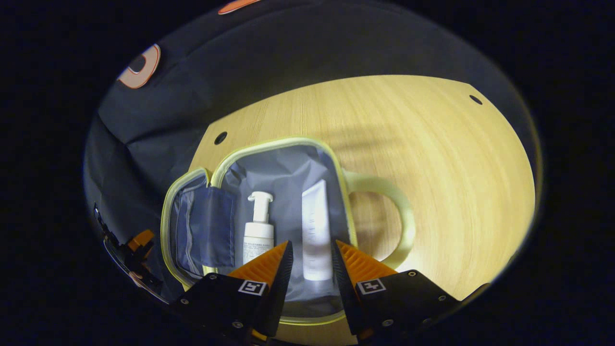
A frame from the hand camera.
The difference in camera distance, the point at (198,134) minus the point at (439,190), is 28 centimeters.
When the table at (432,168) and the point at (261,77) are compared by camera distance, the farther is the point at (261,77).
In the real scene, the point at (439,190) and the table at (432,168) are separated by 4 centimeters, point to point.
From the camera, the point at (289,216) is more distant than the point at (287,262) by 11 centimeters.
